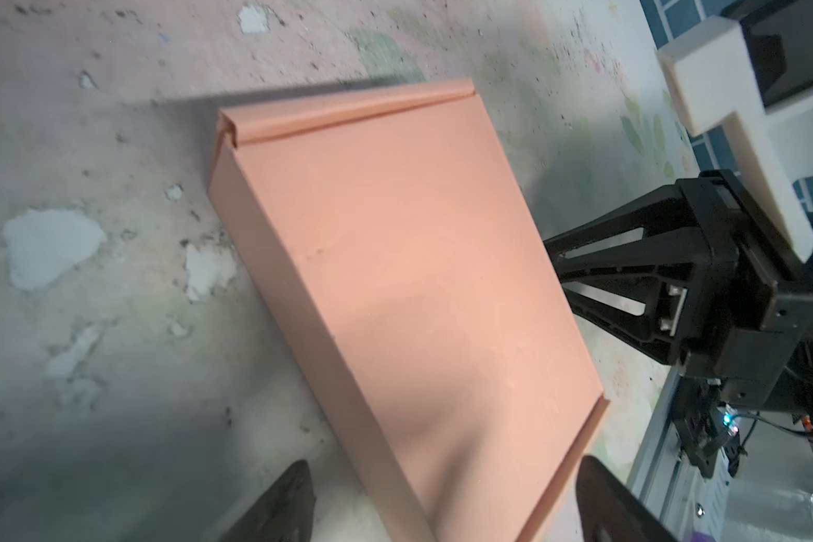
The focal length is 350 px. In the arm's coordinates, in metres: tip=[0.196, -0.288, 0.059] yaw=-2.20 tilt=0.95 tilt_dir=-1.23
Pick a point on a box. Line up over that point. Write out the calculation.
Box: at (367, 198)
Going straight down, the gripper lands at: (415, 466)
Gap right in the picture ≈ -0.020 m
Gap up in the picture ≈ 0.073 m
Picture right, in the arm's axes = (cos(yaw), sin(yaw)) = (cos(-2.20), sin(-2.20)) = (-0.589, -0.808)
Picture up, in the arm's axes = (-sin(yaw), cos(yaw)) = (0.808, -0.589)
Move = gap right × picture right + gap up × picture up = -0.020 × (-0.589, -0.808) + 0.073 × (0.808, -0.589) = (0.071, -0.027) m
Goal = tip + move = (0.196, -0.288) + (0.071, -0.027) = (0.267, -0.315) m
Length of the move = √(0.071² + (-0.027)²) = 0.076 m
Lined up before the move (within 0.02 m)? 0.076 ≥ 0.02, so no
